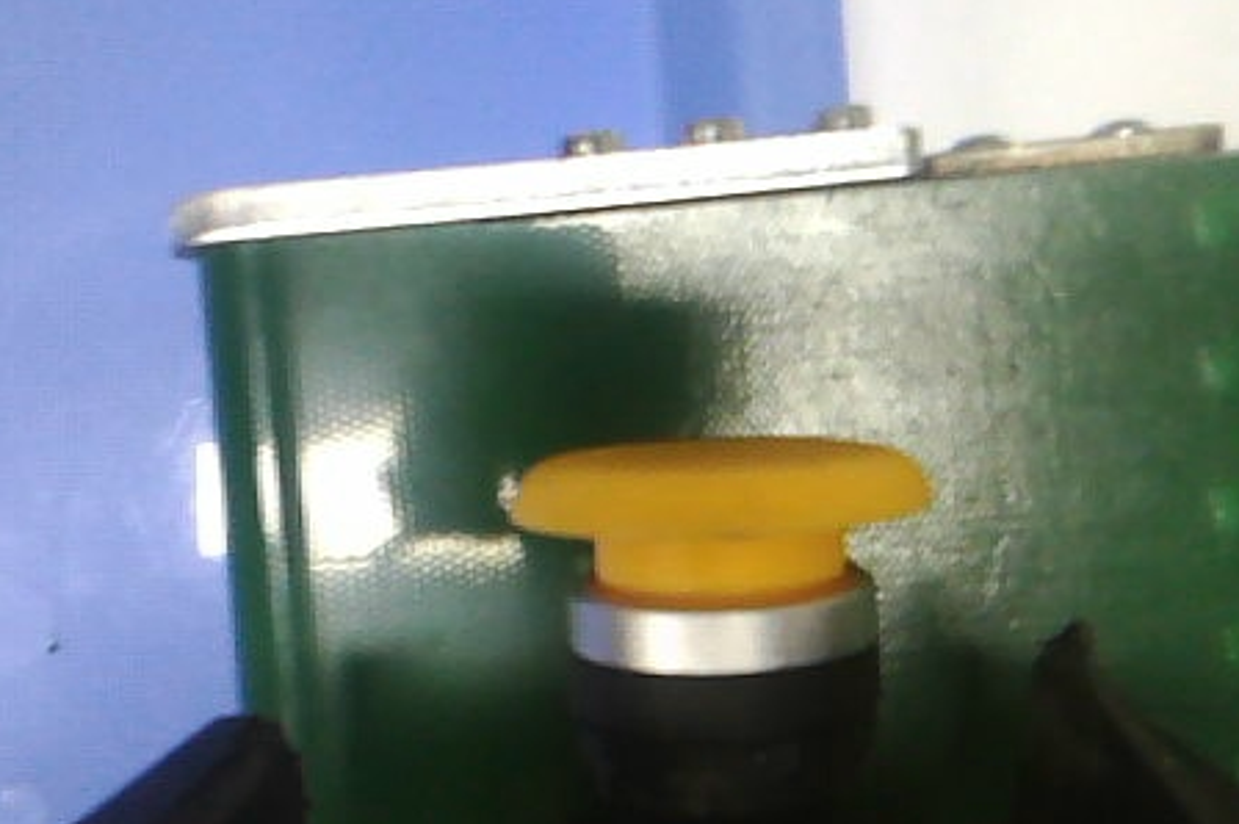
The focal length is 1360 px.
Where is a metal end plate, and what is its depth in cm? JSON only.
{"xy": [548, 183], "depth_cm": 13.2}
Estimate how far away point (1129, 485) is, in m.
0.134
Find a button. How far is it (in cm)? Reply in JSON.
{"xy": [725, 714], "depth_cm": 10.8}
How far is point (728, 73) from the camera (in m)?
0.207
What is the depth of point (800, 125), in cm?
20.8
